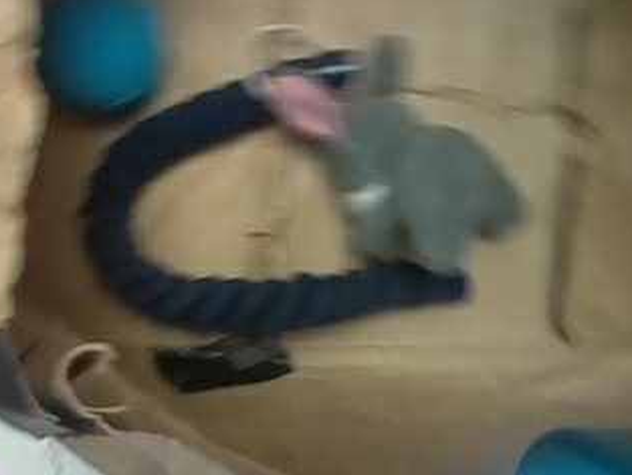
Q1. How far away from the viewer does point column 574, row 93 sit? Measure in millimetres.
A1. 240 mm

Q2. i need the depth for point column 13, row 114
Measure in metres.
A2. 0.13 m

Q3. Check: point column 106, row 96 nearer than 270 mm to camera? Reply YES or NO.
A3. YES

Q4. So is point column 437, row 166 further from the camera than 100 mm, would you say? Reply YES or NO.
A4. YES

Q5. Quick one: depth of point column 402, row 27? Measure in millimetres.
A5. 236 mm

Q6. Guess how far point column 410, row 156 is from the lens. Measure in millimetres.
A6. 204 mm

